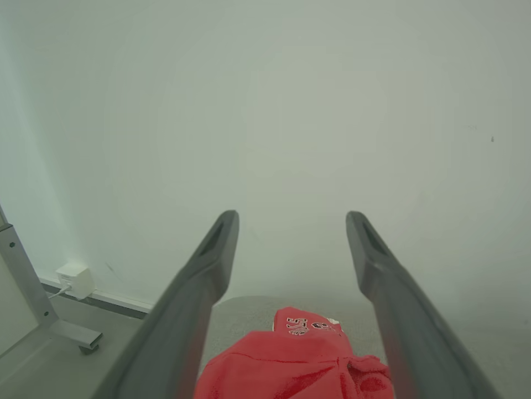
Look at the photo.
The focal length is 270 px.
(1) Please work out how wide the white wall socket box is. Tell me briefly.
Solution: Around 0.097 m across.
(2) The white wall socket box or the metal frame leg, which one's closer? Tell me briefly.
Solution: The metal frame leg, I think.
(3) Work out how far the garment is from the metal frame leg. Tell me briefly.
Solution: approx 0.820 m
